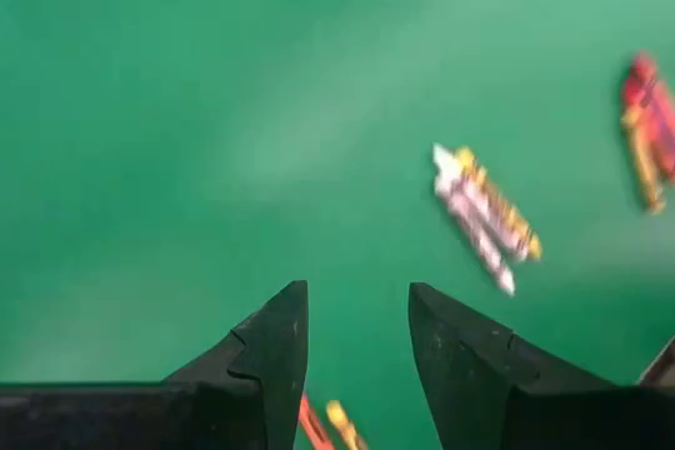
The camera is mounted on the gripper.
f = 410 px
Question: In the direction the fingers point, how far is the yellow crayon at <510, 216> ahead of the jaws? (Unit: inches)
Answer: 5.3

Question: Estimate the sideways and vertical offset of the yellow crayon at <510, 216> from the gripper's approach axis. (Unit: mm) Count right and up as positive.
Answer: (+102, -21)

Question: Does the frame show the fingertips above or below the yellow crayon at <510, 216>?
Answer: below

